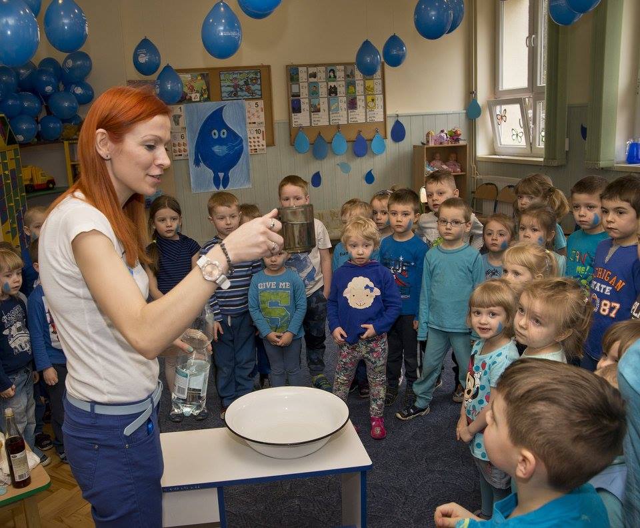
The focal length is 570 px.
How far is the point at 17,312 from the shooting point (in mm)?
2877

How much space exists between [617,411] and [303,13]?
6.47 metres

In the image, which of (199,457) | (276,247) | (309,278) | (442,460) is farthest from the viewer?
(309,278)

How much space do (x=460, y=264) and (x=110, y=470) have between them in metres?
2.20

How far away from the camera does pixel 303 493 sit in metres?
2.67

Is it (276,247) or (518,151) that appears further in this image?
(518,151)

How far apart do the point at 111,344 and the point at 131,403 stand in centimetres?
15

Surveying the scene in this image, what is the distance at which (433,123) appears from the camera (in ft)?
23.7

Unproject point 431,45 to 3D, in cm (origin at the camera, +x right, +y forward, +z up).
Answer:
(137, 709, 271)

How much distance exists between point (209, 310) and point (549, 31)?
4.69 meters

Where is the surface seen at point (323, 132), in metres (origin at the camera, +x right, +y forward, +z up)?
(0.04, 6.88, 1.58)

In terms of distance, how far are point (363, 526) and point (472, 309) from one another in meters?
0.97

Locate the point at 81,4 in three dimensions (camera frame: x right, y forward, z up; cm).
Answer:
(-252, 603, 273)

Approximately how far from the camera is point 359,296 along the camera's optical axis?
9.88 feet

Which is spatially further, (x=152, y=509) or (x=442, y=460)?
(x=442, y=460)

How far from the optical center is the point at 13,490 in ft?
6.19

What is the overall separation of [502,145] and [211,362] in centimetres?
504

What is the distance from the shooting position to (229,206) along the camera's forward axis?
3422 mm

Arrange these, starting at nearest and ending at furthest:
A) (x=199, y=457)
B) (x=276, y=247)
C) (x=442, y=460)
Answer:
(x=276, y=247)
(x=199, y=457)
(x=442, y=460)

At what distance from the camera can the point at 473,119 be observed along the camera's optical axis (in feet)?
23.6

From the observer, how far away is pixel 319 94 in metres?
6.77

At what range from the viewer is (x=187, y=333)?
2.37 m

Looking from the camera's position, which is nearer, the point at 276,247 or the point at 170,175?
the point at 276,247
